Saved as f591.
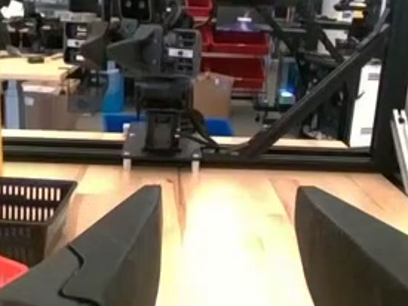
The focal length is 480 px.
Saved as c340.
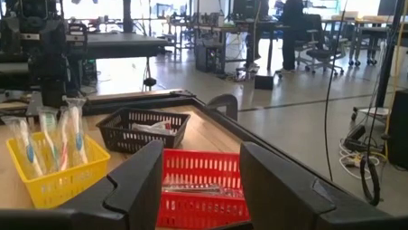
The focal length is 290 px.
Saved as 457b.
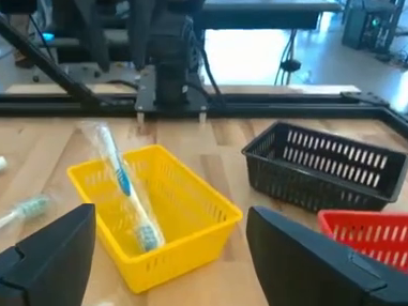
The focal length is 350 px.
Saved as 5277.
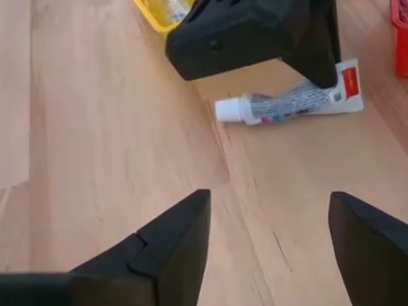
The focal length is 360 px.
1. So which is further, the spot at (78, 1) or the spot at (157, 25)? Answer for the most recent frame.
The spot at (78, 1) is deeper.
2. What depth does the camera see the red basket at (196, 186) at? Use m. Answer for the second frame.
I'd estimate 0.433 meters.
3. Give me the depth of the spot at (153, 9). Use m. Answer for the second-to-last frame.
About 0.283 meters from the camera.
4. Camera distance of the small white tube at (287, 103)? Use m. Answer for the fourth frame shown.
Approximately 0.228 meters.
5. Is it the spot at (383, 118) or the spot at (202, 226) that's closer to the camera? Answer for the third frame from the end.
The nearer one is the spot at (202, 226).
